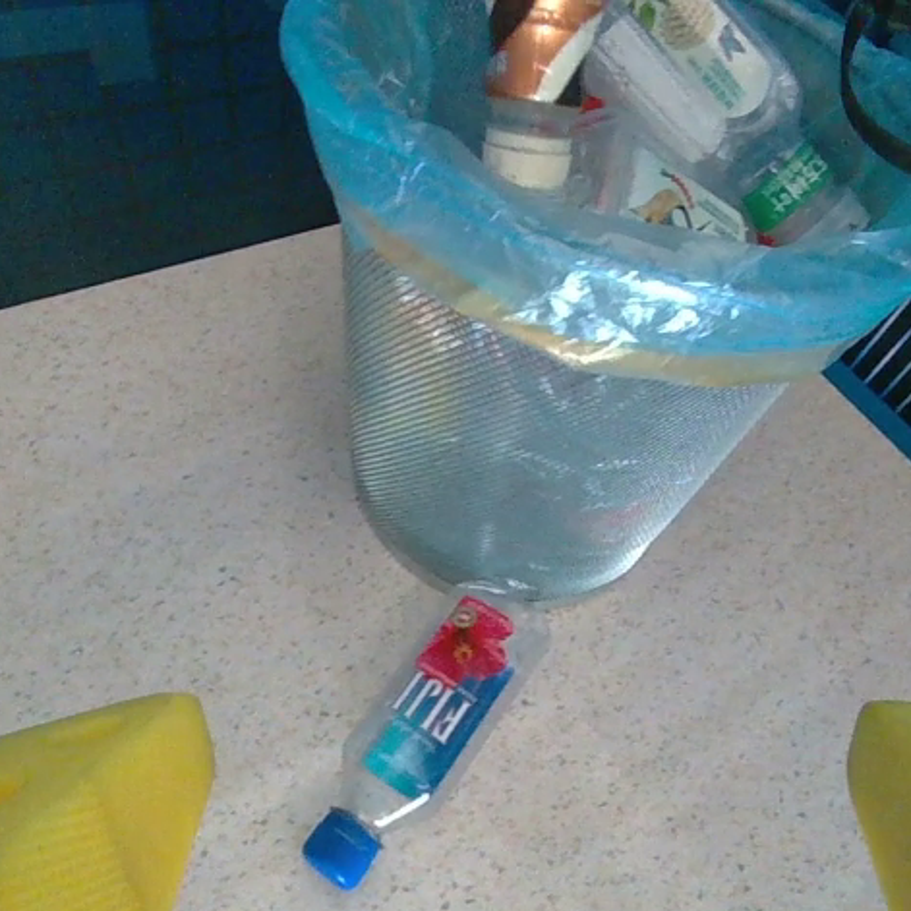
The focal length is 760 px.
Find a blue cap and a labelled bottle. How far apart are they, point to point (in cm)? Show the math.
Blue cap: at (343, 850), depth ≈ 33.4 cm
Labelled bottle: at (411, 749), depth ≈ 35.1 cm
Gap in the image plane ≈ 4.8 cm
Depth gap = 35.1 - 33.4 = 1.7 cm
Total distance = sqrt(gap in the image plane^2 + depth gap^2) = sqrt(4.8^2 + 1.7^2) = 5.1 cm
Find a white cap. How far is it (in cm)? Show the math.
Location: (527, 159)
Edge pixels: (485, 154), (569, 166)
Size in the image = sqrt((569 - 485)^2 + (166 - 154)^2) = 85 px
Physical size ≈ 3.2 cm
Depth = focal length * physical size / size in the image = 760 * 3.2 / 85 = 28.6 cm
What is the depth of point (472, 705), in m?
0.374
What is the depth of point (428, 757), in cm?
35.1
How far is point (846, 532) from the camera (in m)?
0.554
